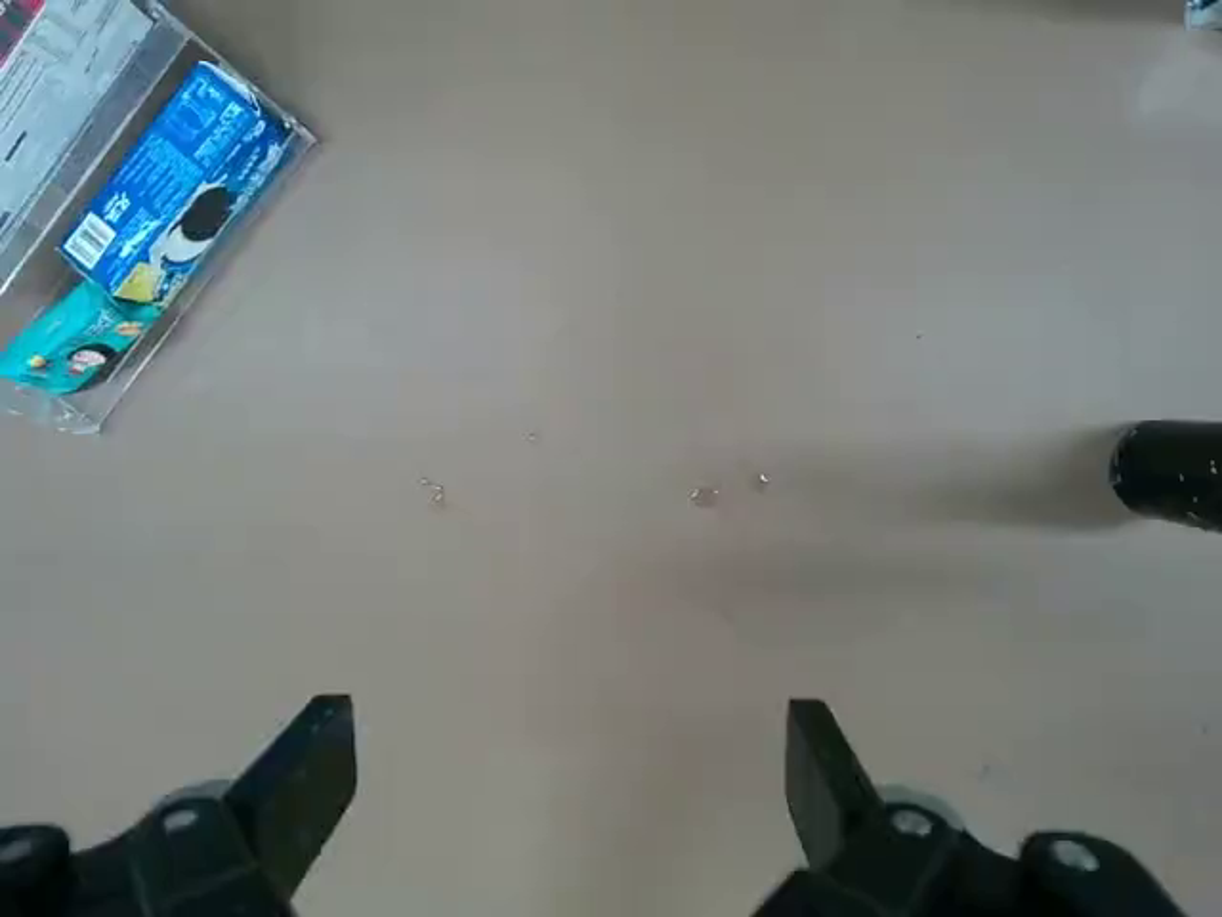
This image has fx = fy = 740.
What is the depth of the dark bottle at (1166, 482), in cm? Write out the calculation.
Actual size ≈ 8.3 cm
Edges: (1166, 421), (1166, 518)
Size in pixels = 518 - 421 = 97 px
Depth = focal length · actual size / size in pixels = 740 · 8.3 / 97 = 63.3 cm
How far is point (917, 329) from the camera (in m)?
0.630
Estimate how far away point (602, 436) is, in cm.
63.2
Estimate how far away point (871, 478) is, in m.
0.642
